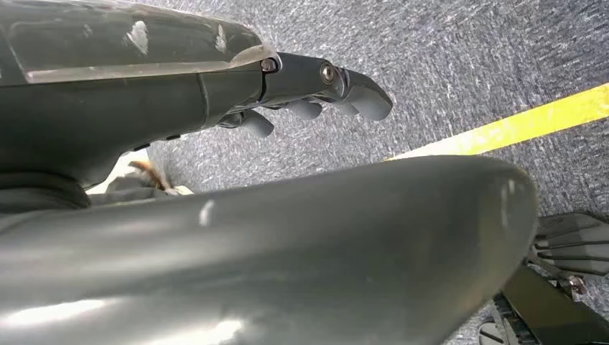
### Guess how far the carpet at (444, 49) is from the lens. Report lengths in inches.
23.5

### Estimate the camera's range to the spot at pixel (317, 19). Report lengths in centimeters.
78.5

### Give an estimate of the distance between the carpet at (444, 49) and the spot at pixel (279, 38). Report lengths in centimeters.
47.1

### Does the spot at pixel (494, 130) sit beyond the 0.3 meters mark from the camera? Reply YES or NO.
YES

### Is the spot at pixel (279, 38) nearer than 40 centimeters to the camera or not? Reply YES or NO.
NO

